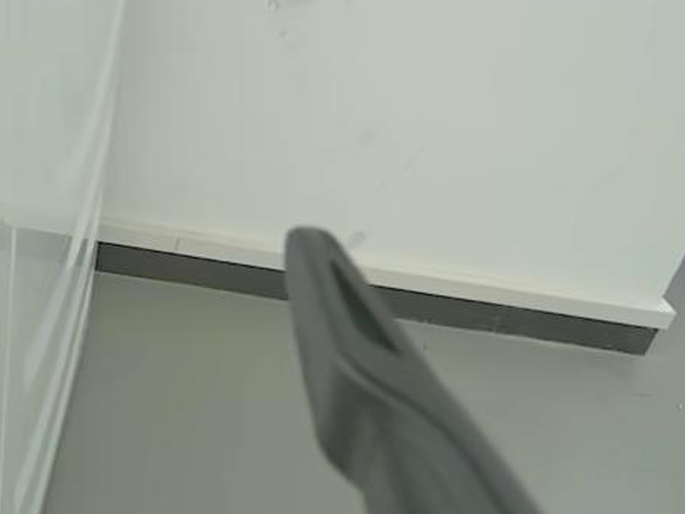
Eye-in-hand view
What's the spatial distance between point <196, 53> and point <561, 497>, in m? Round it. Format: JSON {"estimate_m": 0.58}
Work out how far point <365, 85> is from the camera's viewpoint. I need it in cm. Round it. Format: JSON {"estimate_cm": 84}
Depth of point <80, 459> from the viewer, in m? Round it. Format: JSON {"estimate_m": 0.69}
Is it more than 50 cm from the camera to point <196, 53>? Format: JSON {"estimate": true}
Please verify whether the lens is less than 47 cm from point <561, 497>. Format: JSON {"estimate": false}
